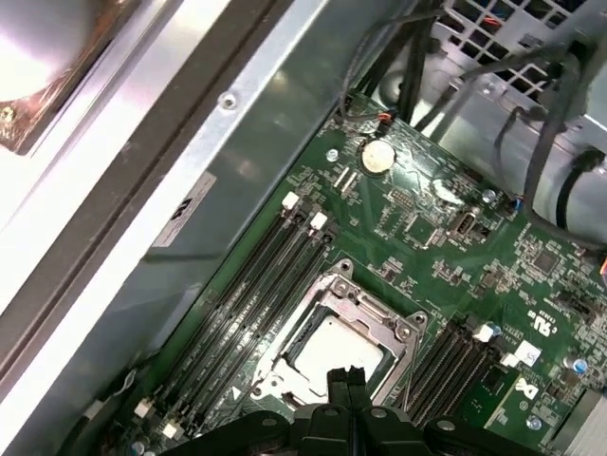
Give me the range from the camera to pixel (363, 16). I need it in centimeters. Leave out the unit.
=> 16.9
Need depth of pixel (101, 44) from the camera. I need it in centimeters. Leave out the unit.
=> 26.0
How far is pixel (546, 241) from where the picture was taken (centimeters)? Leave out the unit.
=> 23.2
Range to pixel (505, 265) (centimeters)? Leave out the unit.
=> 23.2
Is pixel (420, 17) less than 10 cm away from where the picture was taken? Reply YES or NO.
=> NO
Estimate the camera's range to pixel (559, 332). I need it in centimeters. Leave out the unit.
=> 22.9
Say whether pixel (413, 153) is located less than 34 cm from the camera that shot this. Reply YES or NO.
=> YES
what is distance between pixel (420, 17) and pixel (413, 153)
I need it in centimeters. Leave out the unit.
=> 8.0
